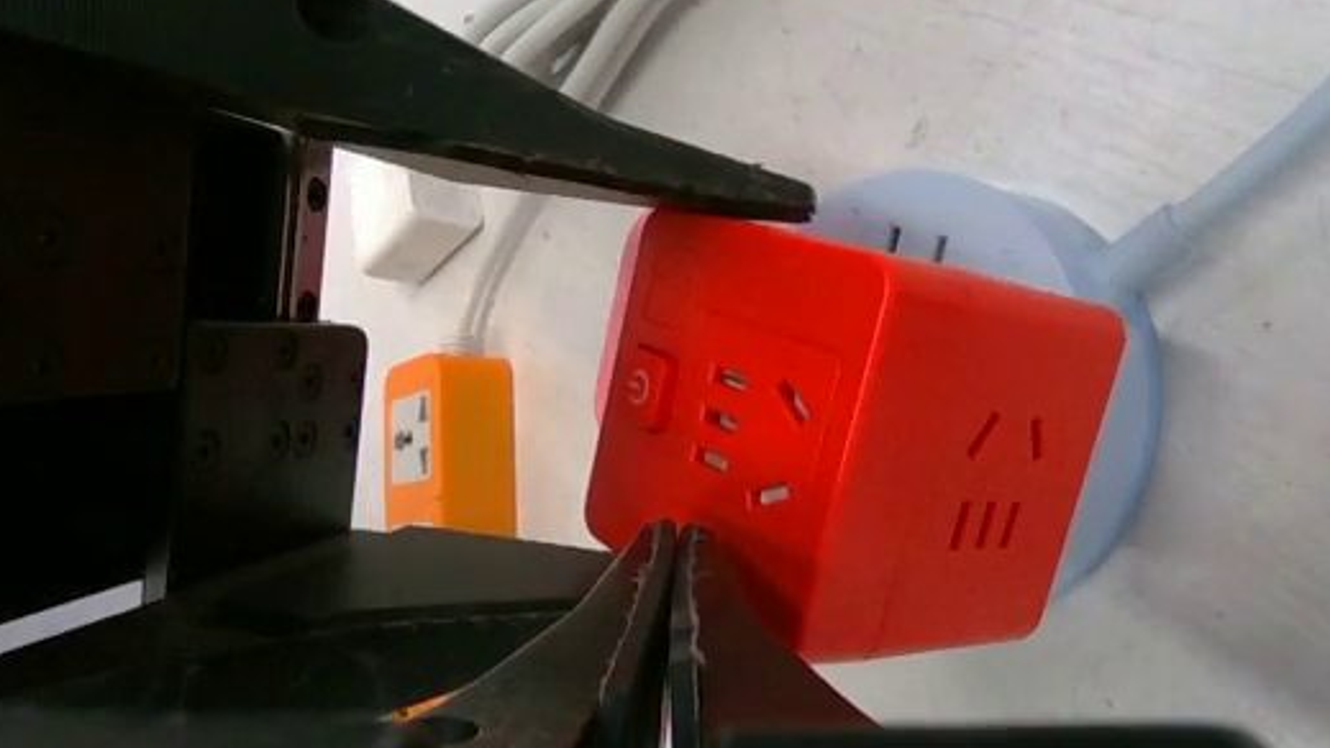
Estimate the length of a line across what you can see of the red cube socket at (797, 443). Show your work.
Actual size ≈ 7.9 cm
Edges: (609, 398), (1072, 509)
Size in pixels = √((1072 − 609)² + (509 − 398)²) = 476 px
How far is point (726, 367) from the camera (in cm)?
15.2
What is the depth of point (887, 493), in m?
0.140
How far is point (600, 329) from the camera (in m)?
0.347
